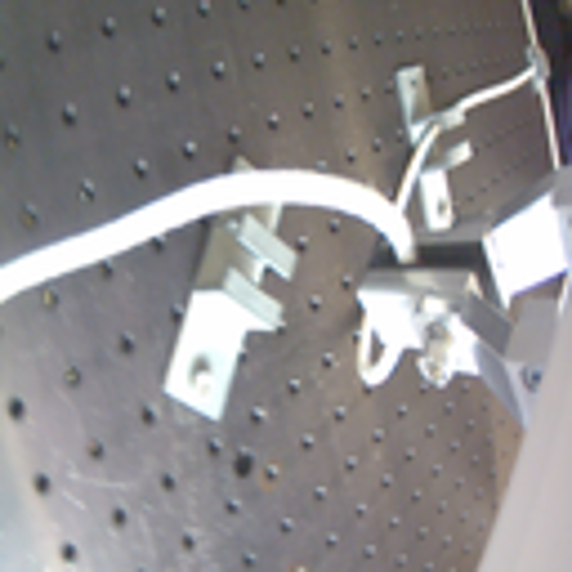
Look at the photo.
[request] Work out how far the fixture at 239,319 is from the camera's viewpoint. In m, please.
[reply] Approx. 0.213 m
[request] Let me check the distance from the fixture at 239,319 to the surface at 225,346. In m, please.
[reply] Approx. 0.015 m
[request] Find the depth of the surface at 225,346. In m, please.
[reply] Approx. 0.221 m
